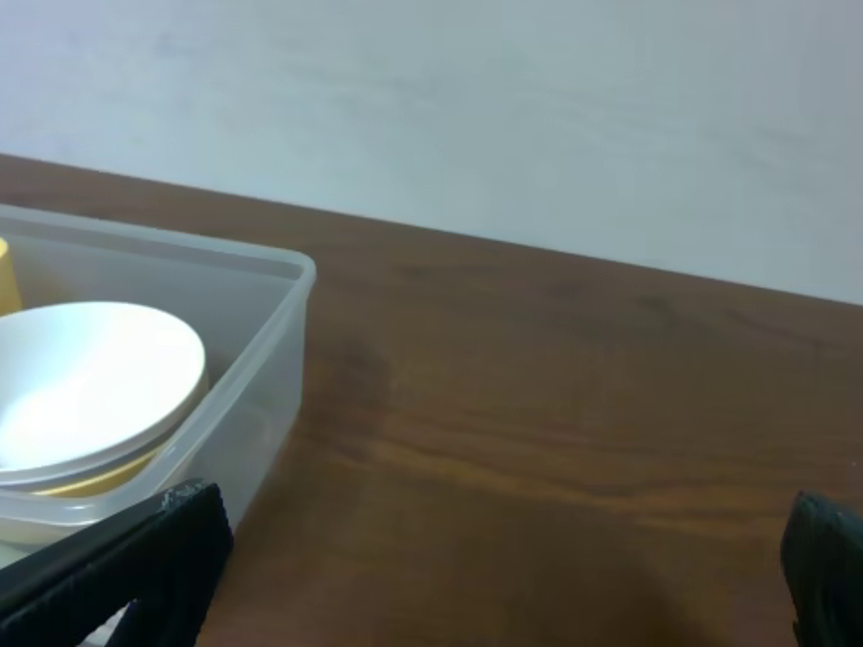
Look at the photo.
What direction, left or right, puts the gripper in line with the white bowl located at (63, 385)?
Left.
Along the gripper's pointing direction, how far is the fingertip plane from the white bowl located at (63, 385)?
Approximately 186 millimetres.
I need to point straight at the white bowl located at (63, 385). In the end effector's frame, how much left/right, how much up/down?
Left 226 millimetres, down 84 millimetres.
